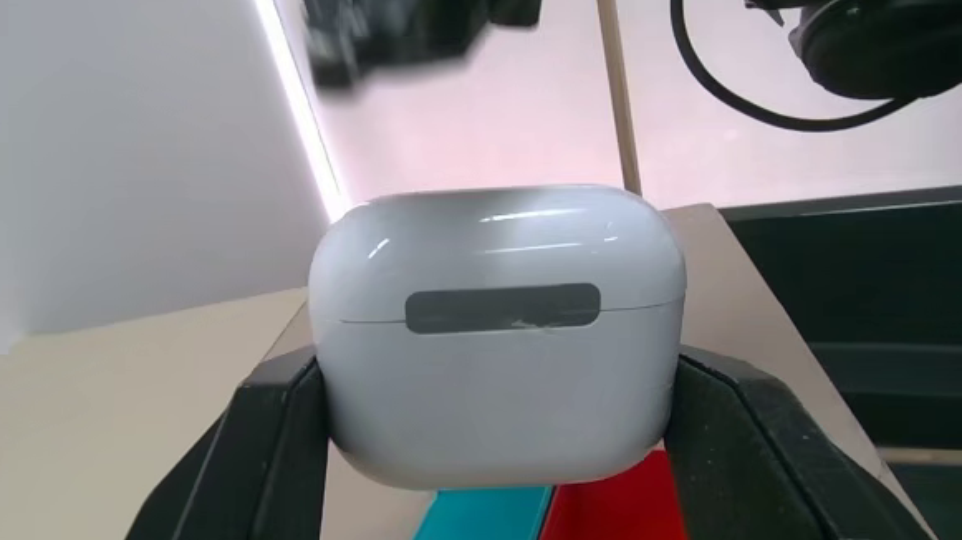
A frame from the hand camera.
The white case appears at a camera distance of 8.5 centimeters.
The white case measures 4.9 centimeters across.
